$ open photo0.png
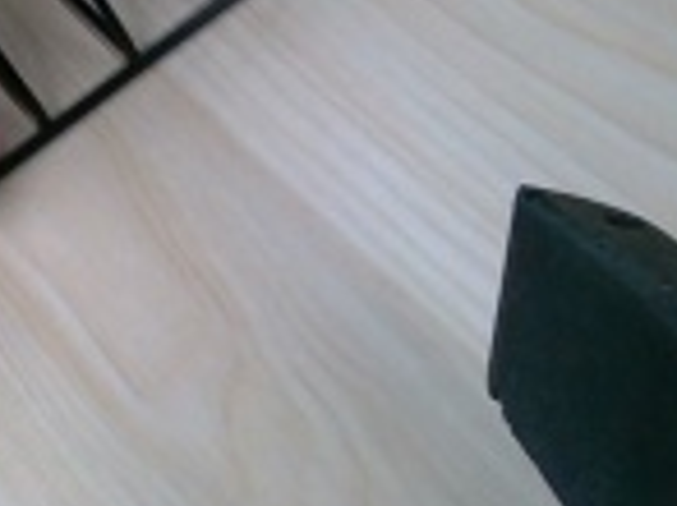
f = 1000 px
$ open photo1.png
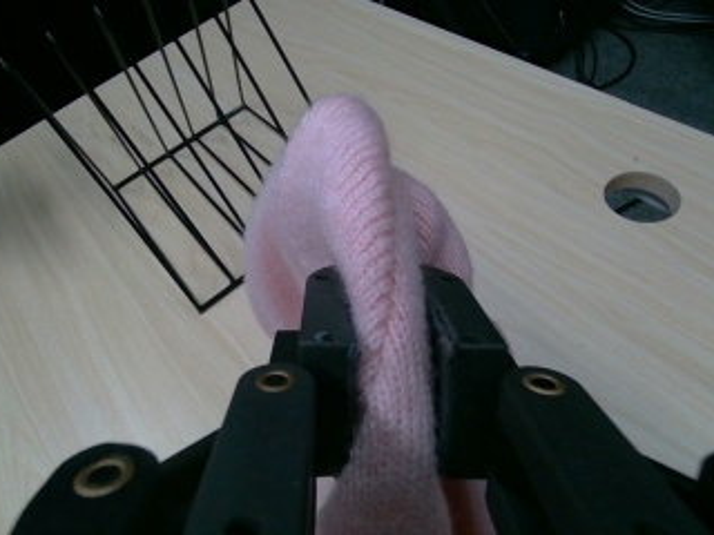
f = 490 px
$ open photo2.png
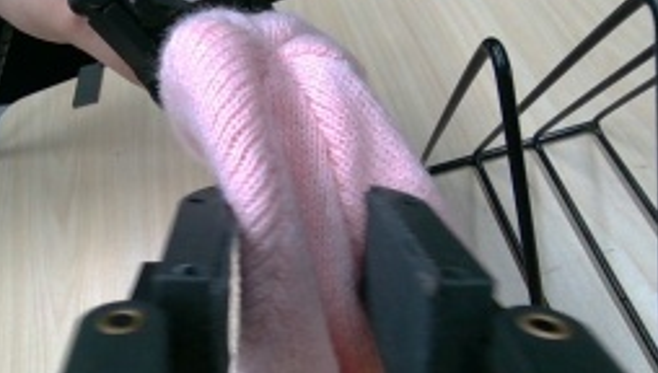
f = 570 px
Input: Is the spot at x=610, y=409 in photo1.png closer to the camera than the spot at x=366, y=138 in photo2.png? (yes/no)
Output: no
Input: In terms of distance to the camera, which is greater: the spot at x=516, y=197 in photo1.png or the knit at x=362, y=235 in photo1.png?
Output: the spot at x=516, y=197 in photo1.png
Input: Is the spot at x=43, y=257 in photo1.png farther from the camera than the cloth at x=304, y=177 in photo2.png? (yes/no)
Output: yes
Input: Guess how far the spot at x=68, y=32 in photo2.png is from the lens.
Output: 0.239 m
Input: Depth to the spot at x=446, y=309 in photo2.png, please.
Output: 0.076 m
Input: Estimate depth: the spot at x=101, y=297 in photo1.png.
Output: 0.389 m
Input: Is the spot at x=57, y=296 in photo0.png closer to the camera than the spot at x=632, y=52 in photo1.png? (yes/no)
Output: yes
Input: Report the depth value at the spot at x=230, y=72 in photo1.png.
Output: 0.549 m
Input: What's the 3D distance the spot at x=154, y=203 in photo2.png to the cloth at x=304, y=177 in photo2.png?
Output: 0.266 m
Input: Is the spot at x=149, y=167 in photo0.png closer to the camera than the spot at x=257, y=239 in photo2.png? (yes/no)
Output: no
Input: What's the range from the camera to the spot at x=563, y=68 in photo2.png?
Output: 0.172 m
